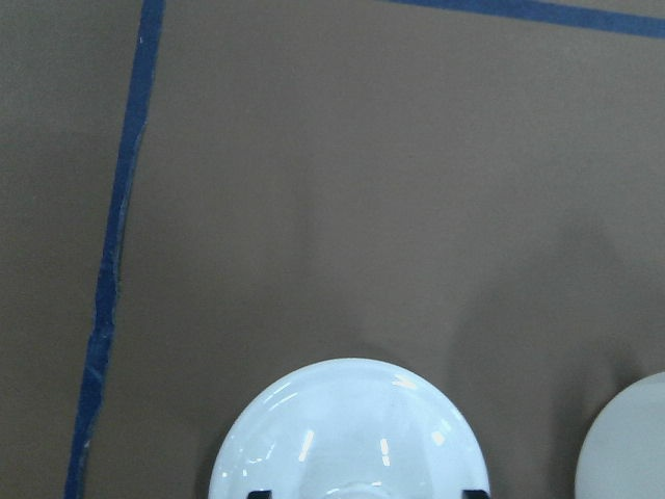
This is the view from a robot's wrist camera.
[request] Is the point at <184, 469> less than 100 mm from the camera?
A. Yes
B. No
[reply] B. No
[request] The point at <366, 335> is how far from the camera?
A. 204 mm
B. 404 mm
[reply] A. 204 mm
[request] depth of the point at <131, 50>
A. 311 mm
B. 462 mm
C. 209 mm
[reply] C. 209 mm
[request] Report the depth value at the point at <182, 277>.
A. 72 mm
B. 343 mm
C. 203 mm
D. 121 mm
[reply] C. 203 mm
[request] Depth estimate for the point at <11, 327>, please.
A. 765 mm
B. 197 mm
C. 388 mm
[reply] B. 197 mm
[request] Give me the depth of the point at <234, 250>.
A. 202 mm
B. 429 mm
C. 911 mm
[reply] A. 202 mm
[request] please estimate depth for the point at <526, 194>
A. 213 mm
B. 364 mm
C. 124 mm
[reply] A. 213 mm
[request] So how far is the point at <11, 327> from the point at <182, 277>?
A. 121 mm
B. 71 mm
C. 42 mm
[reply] B. 71 mm
